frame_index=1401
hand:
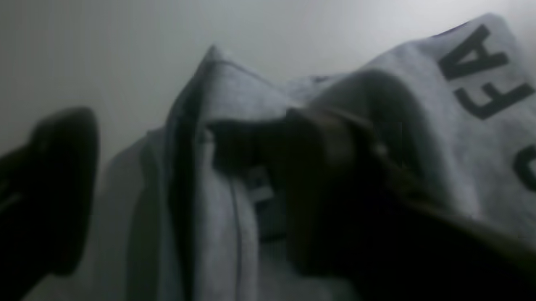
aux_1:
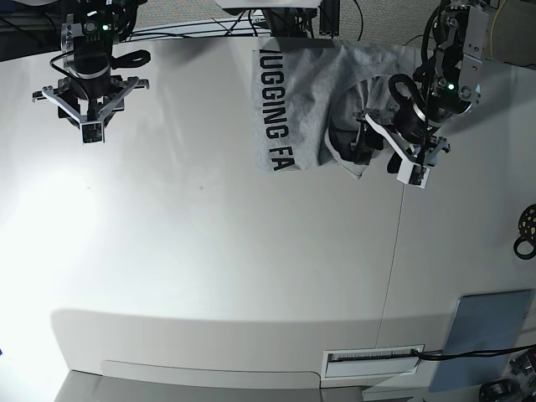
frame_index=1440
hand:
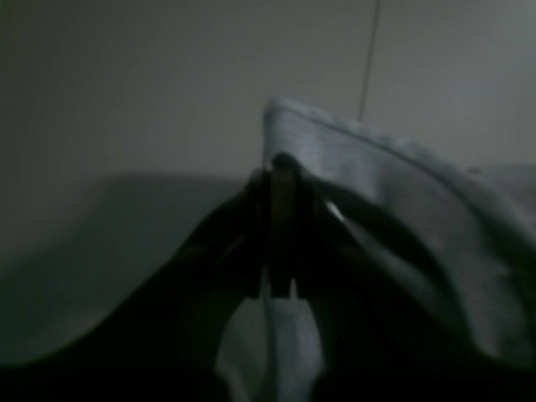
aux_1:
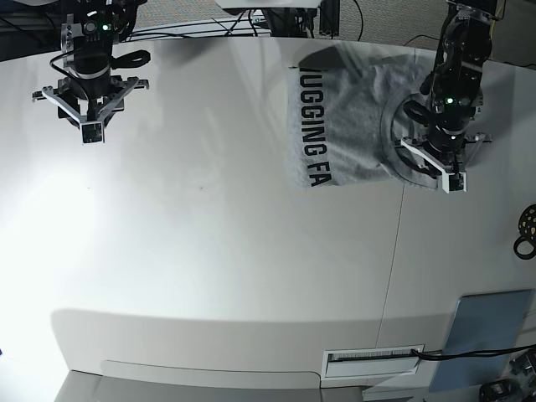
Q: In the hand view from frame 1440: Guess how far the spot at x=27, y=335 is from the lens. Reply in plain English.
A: The camera sees the spot at x=27, y=335 at a depth of 19.8 cm.
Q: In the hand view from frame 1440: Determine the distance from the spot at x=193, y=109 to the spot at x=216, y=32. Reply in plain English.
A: The Euclidean distance from the spot at x=193, y=109 to the spot at x=216, y=32 measures 5.8 cm.
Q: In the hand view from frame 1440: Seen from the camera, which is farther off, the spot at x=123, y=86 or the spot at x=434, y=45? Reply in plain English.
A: Of the spot at x=123, y=86 and the spot at x=434, y=45, the camera is farther from the spot at x=123, y=86.
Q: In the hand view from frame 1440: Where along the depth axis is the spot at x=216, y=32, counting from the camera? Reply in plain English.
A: The distance from the camera to the spot at x=216, y=32 comes out to 21.3 cm.
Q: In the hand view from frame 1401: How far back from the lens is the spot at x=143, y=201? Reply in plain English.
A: The spot at x=143, y=201 is at a depth of 18.3 cm.
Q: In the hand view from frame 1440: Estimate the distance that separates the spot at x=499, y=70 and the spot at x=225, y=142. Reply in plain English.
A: The spot at x=499, y=70 and the spot at x=225, y=142 are 16.7 cm apart.
